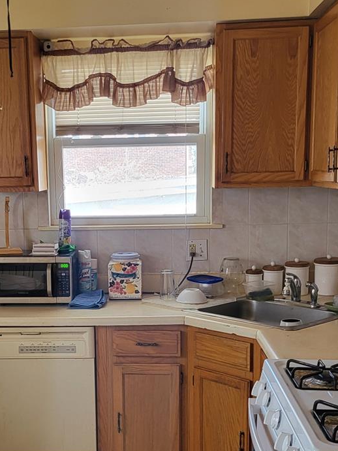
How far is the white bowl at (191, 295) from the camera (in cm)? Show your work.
Edge pixels: (176, 298), (206, 298)
True size ~ 15.6 cm
Size in the image = 206 - 176 = 30 px
Focal length ~ 680 px
Distance from the camera = focal length * true size / size in the image = 680 * 15.6 / 30 = 353.6 cm
